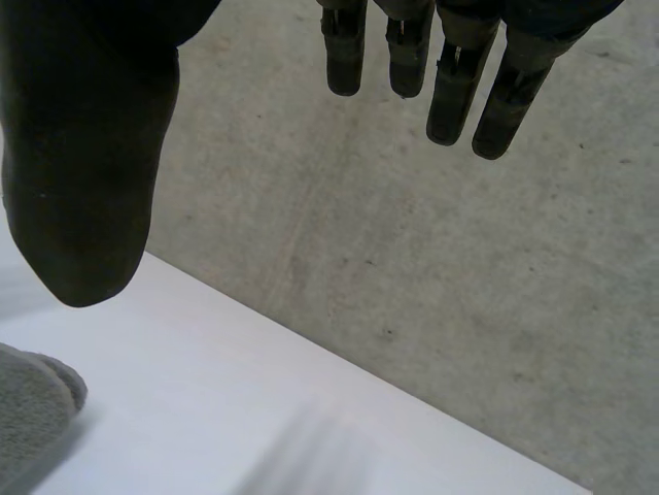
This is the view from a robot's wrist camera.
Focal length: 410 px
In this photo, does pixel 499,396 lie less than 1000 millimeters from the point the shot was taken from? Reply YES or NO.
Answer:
YES
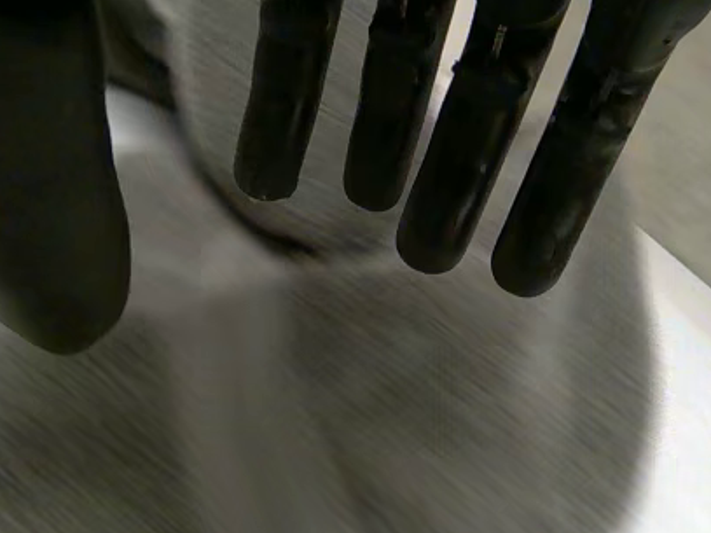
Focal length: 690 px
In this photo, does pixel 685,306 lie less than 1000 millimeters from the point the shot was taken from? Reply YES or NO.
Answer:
YES
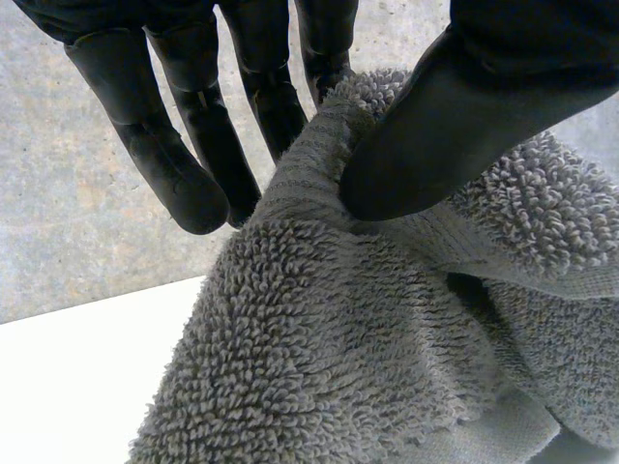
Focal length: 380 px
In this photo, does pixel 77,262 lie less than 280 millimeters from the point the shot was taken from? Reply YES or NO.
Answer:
NO
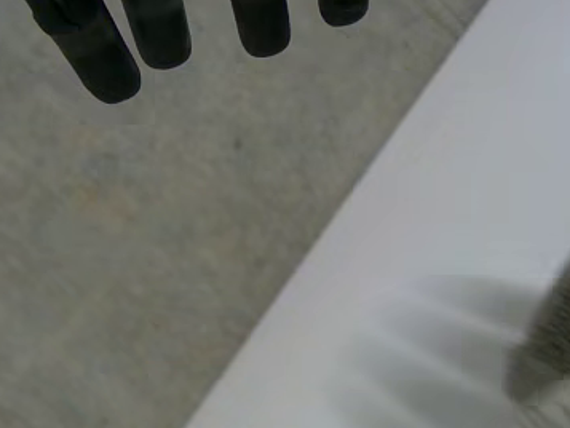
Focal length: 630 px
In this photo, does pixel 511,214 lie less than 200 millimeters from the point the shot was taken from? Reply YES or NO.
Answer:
NO
